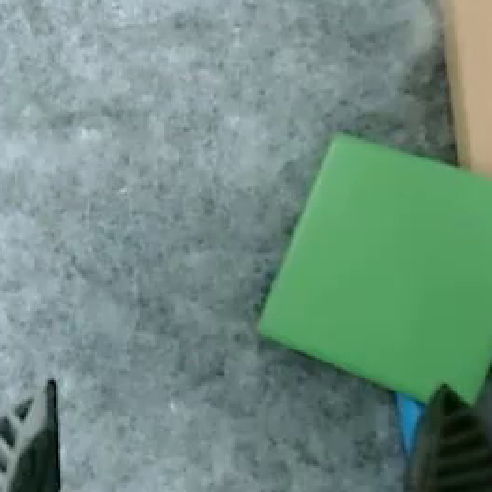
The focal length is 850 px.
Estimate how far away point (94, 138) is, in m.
0.145
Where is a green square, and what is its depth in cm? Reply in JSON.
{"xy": [399, 284], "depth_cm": 13.0}
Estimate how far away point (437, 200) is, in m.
0.129
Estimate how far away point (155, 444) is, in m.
0.147
